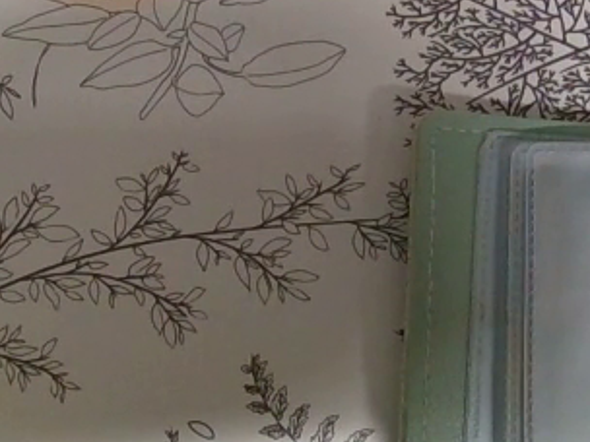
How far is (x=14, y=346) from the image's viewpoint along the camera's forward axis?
0.455 feet

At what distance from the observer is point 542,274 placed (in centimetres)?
14.1

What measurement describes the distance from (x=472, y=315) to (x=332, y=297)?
0.086ft

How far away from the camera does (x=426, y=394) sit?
0.14 m

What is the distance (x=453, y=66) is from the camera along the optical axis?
14.8 cm

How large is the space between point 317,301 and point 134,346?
35 millimetres

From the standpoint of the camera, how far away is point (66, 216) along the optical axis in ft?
0.46

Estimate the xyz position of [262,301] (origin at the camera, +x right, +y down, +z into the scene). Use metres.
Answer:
(-0.006, 0.015, 0.144)

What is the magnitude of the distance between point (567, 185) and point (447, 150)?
0.02 meters

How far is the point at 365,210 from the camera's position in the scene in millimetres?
146

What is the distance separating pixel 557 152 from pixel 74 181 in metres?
0.09

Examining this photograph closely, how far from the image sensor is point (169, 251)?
0.14 m

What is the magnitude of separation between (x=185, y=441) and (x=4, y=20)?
85mm

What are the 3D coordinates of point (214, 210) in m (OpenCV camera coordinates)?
(-0.015, -0.002, 0.143)

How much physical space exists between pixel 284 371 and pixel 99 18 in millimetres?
75

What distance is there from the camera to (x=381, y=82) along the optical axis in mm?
147

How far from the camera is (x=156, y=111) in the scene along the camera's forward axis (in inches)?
5.59

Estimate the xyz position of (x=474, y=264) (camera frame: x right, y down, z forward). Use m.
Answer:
(0.034, 0.008, 0.144)
